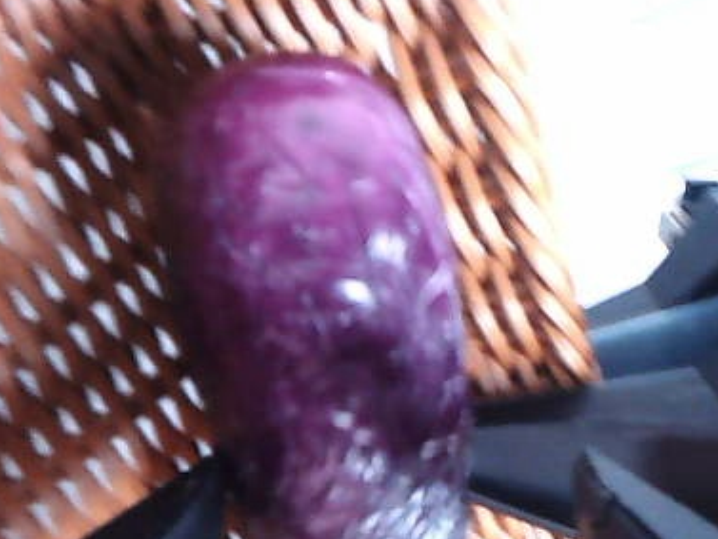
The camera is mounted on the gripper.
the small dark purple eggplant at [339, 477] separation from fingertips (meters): 0.03
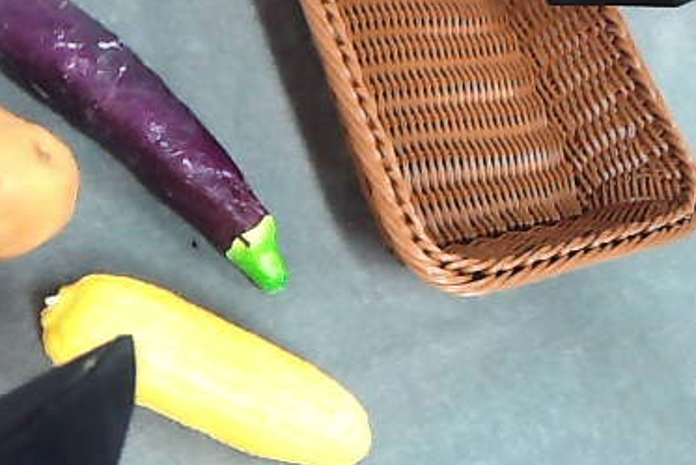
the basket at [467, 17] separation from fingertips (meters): 0.40
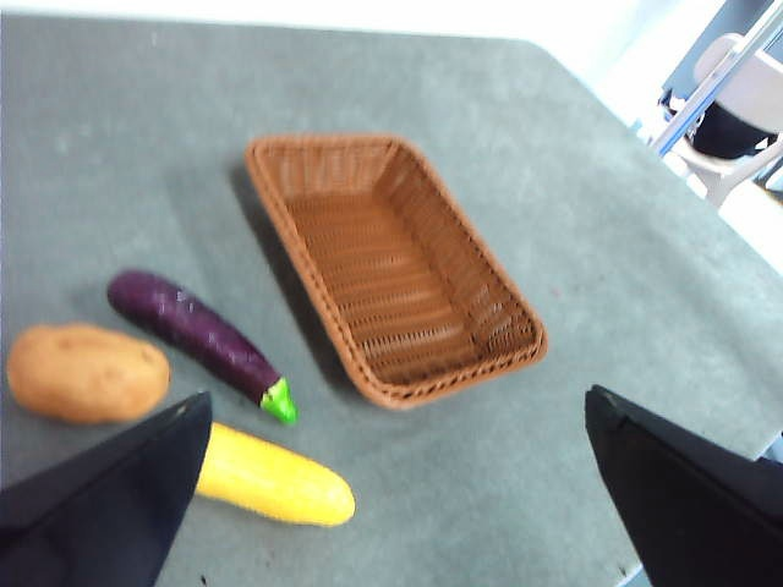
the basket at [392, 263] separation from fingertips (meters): 0.43
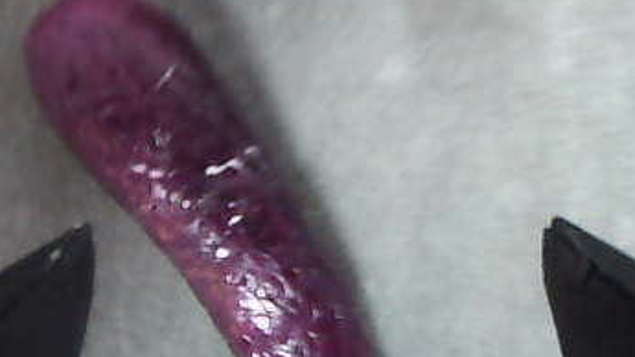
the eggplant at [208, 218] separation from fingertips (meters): 0.06
